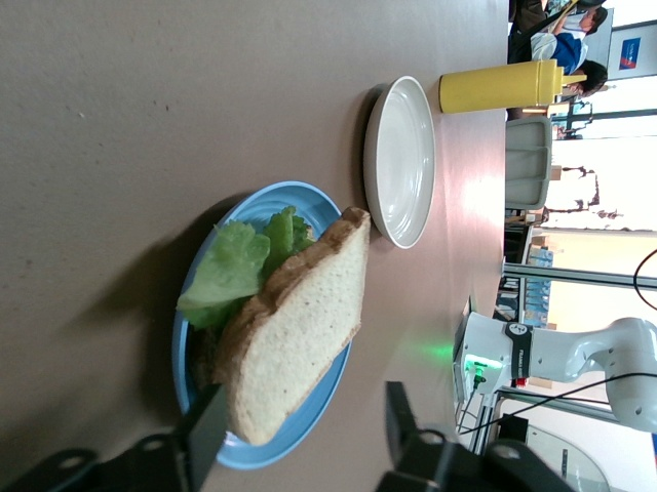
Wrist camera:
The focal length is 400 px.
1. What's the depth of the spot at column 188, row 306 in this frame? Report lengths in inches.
7.2 inches
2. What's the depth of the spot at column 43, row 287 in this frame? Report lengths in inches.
6.7 inches
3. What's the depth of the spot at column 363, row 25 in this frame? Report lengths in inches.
16.0 inches
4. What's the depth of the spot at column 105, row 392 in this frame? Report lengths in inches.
7.8 inches
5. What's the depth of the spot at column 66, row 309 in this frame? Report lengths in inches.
7.0 inches
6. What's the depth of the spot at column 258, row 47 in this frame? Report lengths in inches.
10.8 inches
